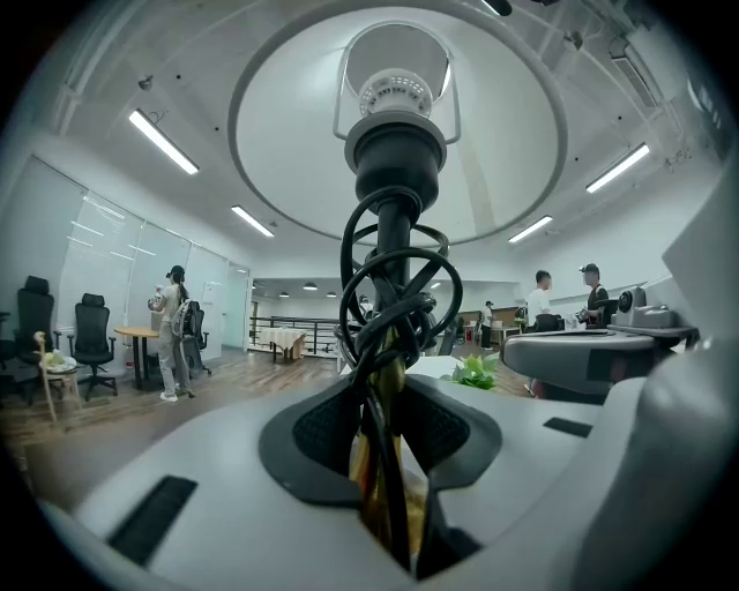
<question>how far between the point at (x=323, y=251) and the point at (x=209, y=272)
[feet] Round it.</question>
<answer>around 9 feet</answer>
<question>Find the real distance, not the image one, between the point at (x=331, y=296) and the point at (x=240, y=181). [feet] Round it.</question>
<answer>around 13 feet</answer>
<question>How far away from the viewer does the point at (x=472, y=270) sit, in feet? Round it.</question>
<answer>around 15 feet</answer>
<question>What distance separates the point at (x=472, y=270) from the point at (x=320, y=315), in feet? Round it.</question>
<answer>around 16 feet</answer>
